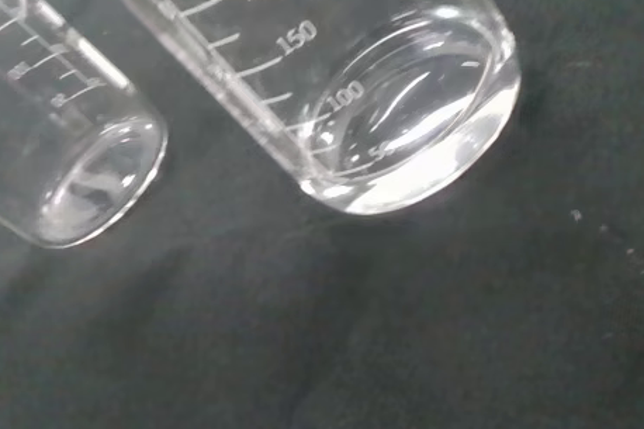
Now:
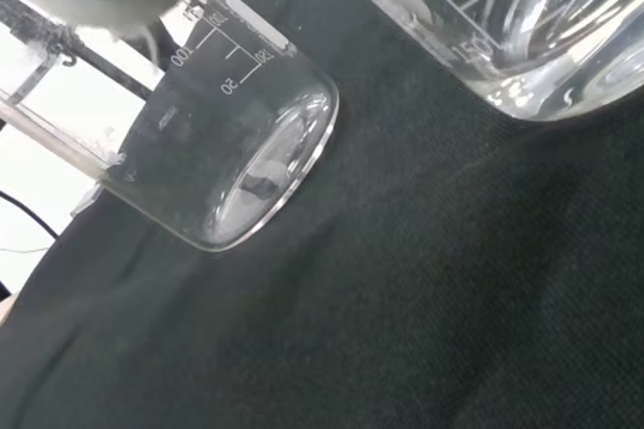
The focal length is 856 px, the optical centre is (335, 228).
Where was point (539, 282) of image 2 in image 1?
[346, 327]
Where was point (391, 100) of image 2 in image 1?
[219, 151]
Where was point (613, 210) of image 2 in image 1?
[391, 289]
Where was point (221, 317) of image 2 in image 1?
[73, 310]
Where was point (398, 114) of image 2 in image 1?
[228, 167]
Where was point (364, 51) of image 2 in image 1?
[187, 92]
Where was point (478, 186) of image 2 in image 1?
[301, 249]
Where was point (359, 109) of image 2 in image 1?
[188, 149]
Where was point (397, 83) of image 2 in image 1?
[223, 137]
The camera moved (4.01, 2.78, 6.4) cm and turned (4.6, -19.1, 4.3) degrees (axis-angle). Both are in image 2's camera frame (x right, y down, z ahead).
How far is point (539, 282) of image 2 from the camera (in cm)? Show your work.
Match in image 1: (346, 327)
Lens distortion: small
With the camera's turn undone = (346, 327) rotated by (-4.6, 19.1, -4.3) degrees = (657, 394)
Parallax in x = 657 - 539 = 118 px
Pixels from centre = 657 - 335 = 322 px
Depth = (focal length * move right - pixels from centre * move ahead) / parallax = (856 * 4.01 - 322 * 6.4) / 118 = (3432.56 - 2060.8) / 118 = 1371.76 / 118 = 11.6 cm
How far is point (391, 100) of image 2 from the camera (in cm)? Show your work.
Match in image 1: (219, 151)
Lens distortion: small
With the camera's turn undone = (219, 151) rotated by (-4.6, 19.1, -4.3) degrees = (504, 218)
Parallax in y = 218 - 100 = 118 px
Pixels from centre = 218 - 228 = -10 px
Depth = (focal length * move down - pixels from centre * move ahead) / parallax = (856 * 2.78 - (-10) * 6.4) / 118 = (2379.68 - (-64)) / 118 = 2443.68 / 118 = 20.7 cm
